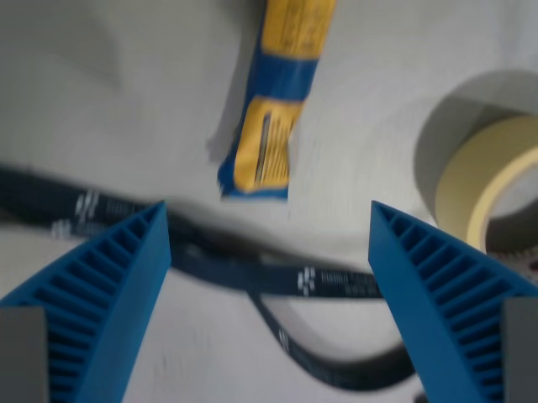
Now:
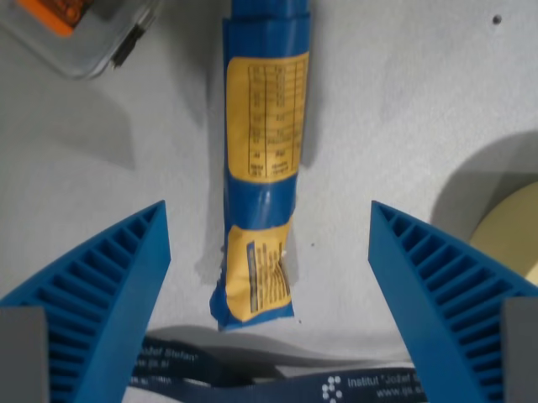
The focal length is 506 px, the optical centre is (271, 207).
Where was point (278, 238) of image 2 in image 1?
[292, 116]
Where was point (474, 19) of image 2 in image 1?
out of view
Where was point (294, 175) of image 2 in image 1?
[316, 60]
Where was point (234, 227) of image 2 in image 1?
[256, 96]
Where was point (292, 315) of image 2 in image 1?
[285, 200]
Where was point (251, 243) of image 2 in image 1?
[269, 114]
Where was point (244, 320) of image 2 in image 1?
[246, 191]
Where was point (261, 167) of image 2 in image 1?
[292, 42]
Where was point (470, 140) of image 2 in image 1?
[464, 68]
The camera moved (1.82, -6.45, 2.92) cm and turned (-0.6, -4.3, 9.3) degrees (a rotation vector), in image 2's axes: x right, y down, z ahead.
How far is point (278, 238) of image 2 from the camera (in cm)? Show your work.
Match in image 1: (292, 116)
Lens distortion: small
With the camera's turn undone = (292, 116) rotated by (0.6, 4.3, -9.3) degrees = (315, 105)
Disparity in y = 105 - 238 = -133 px
Pixels from centre = 105 - 207 = -102 px
Depth = (focal length · move down - pixels from centre · move ahead) / disparity = (506 · (-6.45) - (-102) · 2.92) / (-133) = (-3263.7 - (-297.84)) / (-133) = -2965.86 / (-133) = 22.3 cm
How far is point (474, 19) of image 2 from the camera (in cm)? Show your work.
Match in image 1: out of view, so can't triangulate
Estimated depth ≈ 21.8 cm
